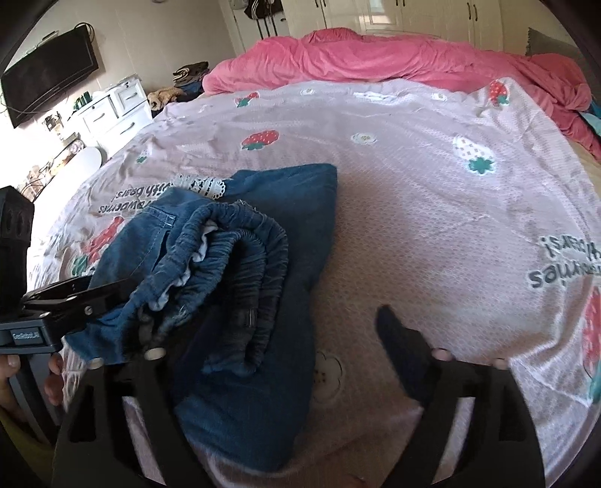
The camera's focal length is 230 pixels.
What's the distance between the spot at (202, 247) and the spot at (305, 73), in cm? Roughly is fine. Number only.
67
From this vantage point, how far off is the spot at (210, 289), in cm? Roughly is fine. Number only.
11
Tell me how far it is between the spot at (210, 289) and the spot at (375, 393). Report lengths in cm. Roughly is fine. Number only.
10
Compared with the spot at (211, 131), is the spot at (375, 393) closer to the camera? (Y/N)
Y
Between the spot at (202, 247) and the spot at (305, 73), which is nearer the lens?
spot at (202, 247)
